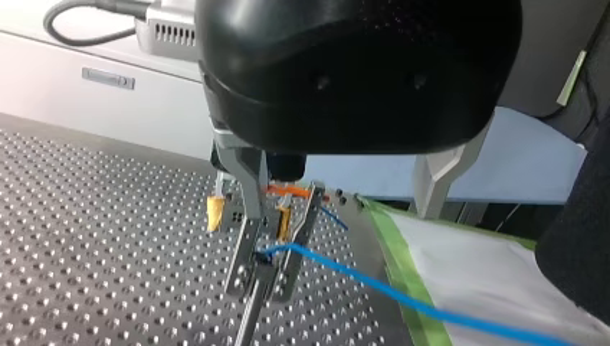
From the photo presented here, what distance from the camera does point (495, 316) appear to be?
48.4cm

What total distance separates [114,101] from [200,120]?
0.665ft

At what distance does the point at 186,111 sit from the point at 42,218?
70.6 cm

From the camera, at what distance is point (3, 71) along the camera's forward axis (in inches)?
39.24

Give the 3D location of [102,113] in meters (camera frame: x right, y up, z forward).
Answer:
(-0.497, 0.176, 1.054)

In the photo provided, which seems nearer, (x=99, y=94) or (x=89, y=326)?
(x=89, y=326)

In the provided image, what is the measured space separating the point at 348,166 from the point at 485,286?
12.91 inches

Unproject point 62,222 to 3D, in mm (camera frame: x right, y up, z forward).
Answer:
(-228, -33, 405)

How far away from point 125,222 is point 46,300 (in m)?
0.131

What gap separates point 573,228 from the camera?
65.7cm

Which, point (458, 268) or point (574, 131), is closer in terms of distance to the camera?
point (458, 268)

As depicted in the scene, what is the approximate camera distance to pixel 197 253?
1.375 ft

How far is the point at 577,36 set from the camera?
1.018 m

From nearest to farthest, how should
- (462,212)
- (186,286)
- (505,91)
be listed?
(186,286) → (505,91) → (462,212)

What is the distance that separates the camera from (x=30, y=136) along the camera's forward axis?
56.0 centimetres

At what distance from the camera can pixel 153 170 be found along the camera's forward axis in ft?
1.861

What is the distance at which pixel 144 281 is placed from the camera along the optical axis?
1.176 ft

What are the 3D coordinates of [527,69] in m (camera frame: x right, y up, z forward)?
(0.538, 0.289, 1.087)

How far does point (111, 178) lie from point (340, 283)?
29.3 centimetres

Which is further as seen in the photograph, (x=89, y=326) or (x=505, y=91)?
(x=505, y=91)

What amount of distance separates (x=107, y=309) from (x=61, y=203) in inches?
6.54

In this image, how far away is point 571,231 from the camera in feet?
2.156

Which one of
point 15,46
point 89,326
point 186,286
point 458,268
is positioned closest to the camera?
point 89,326
